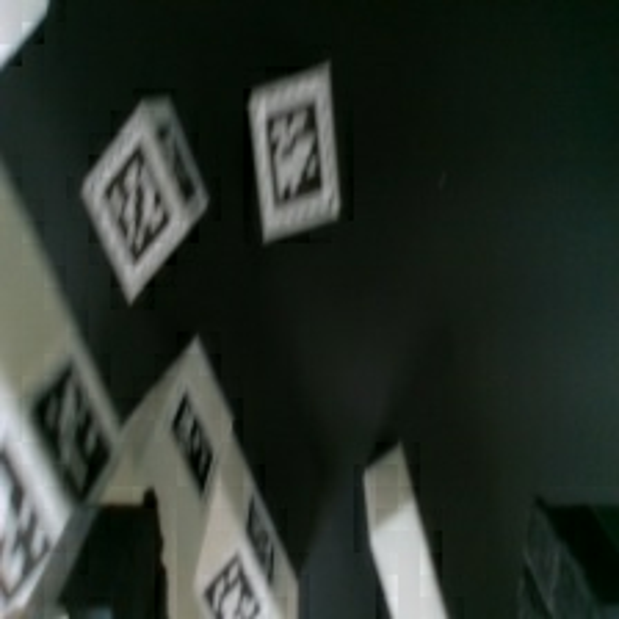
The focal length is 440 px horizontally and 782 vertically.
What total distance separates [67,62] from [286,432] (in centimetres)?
13.7

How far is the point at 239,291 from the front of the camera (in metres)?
0.21

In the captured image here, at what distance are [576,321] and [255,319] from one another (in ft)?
0.51

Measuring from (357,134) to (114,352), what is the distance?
131mm

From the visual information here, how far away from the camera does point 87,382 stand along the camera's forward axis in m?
0.14

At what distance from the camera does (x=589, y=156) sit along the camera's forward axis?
19.8 centimetres

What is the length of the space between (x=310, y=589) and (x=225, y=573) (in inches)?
2.25

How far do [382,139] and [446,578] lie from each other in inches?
5.31

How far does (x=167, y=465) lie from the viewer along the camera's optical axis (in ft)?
0.53

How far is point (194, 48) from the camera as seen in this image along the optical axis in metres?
0.19

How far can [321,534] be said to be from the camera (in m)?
0.23

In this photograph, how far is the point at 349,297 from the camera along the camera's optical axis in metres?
0.21

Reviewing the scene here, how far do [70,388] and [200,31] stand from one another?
0.338 feet

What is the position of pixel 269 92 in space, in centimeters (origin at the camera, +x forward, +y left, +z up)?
(16.5, 1.7, 4.5)

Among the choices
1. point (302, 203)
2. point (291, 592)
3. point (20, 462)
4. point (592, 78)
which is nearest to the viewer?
point (20, 462)

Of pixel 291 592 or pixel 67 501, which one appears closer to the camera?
pixel 67 501

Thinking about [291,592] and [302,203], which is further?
[291,592]

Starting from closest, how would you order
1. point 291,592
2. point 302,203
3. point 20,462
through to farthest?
point 20,462, point 302,203, point 291,592

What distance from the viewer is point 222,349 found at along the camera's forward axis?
0.700 ft

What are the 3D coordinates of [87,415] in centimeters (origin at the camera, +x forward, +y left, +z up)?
(13.3, 6.9, -1.9)

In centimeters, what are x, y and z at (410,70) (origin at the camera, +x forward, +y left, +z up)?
(19.2, -4.2, 5.8)

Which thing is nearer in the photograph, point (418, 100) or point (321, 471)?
point (418, 100)

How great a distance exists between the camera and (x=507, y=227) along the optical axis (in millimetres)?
203
